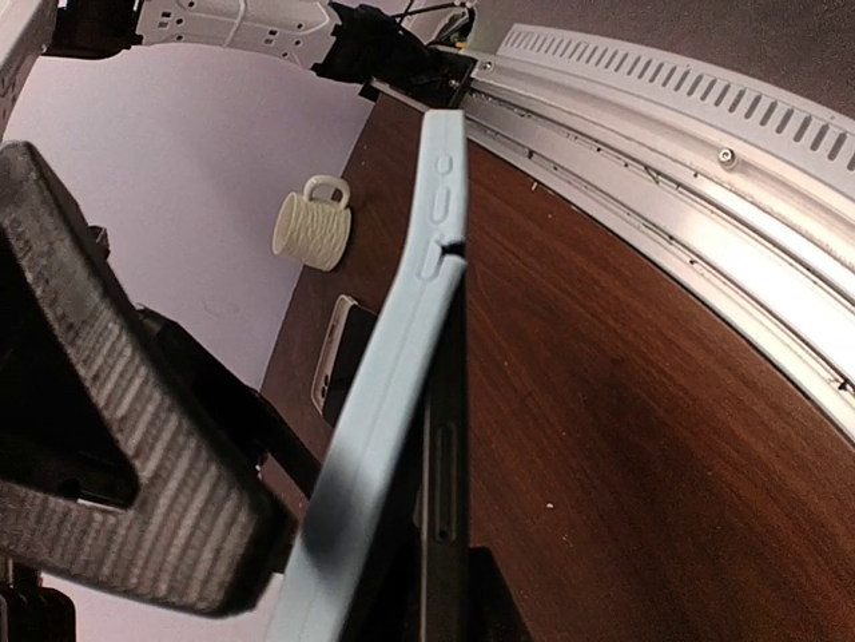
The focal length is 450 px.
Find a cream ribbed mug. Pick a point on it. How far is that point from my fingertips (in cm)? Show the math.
Where the fingertips would meet: pixel (444, 568), depth ≈ 9.3 cm
Cream ribbed mug: pixel (313, 226), depth ≈ 56.4 cm
Forward = object depth - fingertip depth = 56.4 - 9.3 = 47.1 cm
Right of the fingertips ≈ -16.7 cm
Down from the fingertips ≈ -19.5 cm
Total distance = √(forward² + right² + down²) = √(47.1² + (-16.7)² + (-19.5)²) = 53.6 cm
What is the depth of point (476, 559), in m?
0.082
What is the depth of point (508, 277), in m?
0.335
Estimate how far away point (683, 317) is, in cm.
21.8
